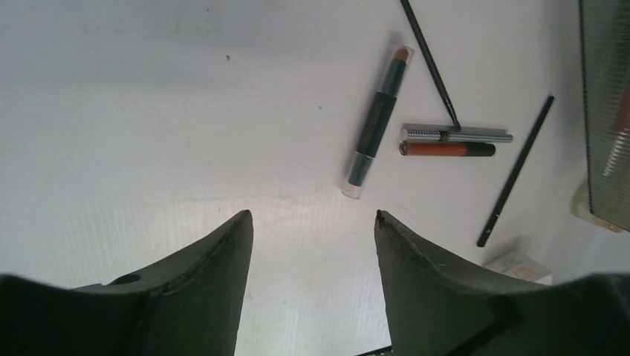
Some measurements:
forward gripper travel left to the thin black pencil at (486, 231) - 0.100m
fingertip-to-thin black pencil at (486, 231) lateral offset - Right 0.194m
